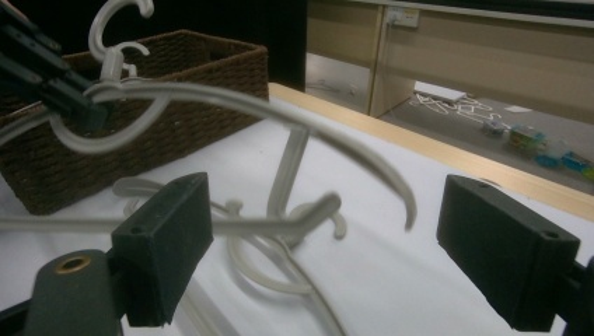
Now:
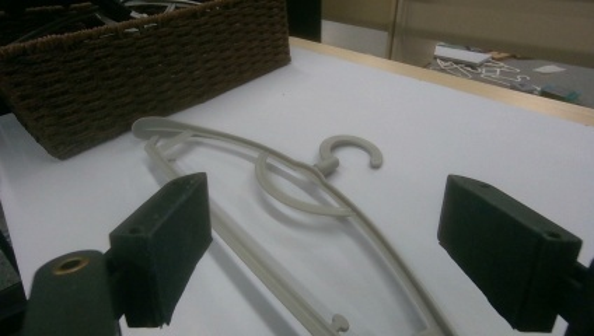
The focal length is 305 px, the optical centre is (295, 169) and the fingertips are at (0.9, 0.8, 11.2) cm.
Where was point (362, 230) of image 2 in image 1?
[320, 307]
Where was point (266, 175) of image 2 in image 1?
[238, 248]
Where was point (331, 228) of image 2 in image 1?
[294, 305]
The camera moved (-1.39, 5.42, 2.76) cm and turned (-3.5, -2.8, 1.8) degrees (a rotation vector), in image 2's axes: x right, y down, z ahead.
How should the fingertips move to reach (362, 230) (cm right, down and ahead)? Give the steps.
In image 1: (320, 307)
Lens distortion: small
With the camera's turn undone = (320, 307) rotated by (3.5, 2.8, -1.8) degrees = (338, 285)
Parallax in y = 285 - 230 = 55 px
Pixels from centre = 285 - 169 = 116 px
Depth = (focal length * move down - pixels from centre * move ahead) / parallax = (305 * 5.42 - 116 * 2.76) / 55 = (1653.1 - 320.16) / 55 = 1332.94 / 55 = 24.2 cm
Right of the camera = (x - centre x) * depth / focal length = (362 - 295) * 24.2 / 305 = 5.3 cm
Down from the camera = (y - centre y) * depth / focal length = (230 - 169) * 24.2 / 305 = 4.8 cm
From the fingertips = (right, down, depth) - fingertips = (5.3, 4.8, 24.2) - (0.9, 0.8, 11.2) = (4.4, 4.0, 13.0) cm
Between the fingers? no
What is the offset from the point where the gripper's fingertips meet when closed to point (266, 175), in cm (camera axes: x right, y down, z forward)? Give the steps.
In image 1: (238, 248)
Lens distortion: small
With the camera's turn undone = (238, 248) rotated by (3.5, 2.8, -1.8) degrees = (256, 229)
Parallax in y = 229 - 175 = 54 px
Pixels from centre = 229 - 169 = 60 px
Depth = (focal length * move down - pixels from centre * move ahead) / parallax = (305 * 5.42 - 60 * 2.76) / 54 = (1653.1 - 165.6) / 54 = 1487.5 / 54 = 27.5 cm
Right of the camera = (x - centre x) * depth / focal length = (266 - 295) * 27.5 / 305 = -2.6 cm
Down from the camera = (y - centre y) * depth / focal length = (175 - 169) * 27.5 / 305 = 0.5 cm
From the fingertips = (right, down, depth) - fingertips = (-2.6, 0.5, 27.5) - (0.9, 0.8, 11.2) = (-3.5, -0.3, 16.3) cm
Between the fingers? no
